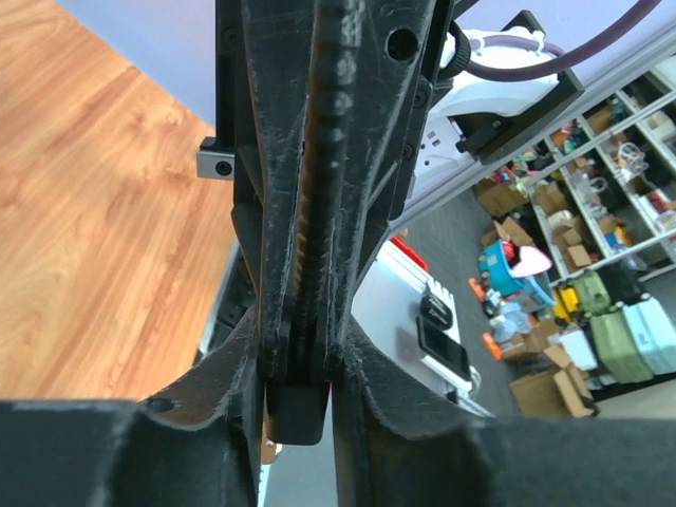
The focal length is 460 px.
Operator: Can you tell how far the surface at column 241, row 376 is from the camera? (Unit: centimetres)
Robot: Close to 8.6 cm.
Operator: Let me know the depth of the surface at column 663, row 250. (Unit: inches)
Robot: Close to 164.3 in.
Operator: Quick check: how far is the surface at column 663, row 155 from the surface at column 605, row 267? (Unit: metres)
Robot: Approximately 1.191 m.
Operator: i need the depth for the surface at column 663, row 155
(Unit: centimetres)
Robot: Looks like 428.7 cm.
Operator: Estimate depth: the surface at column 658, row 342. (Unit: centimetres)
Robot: Approximately 337.4 cm.
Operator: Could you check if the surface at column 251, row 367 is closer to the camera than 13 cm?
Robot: Yes.
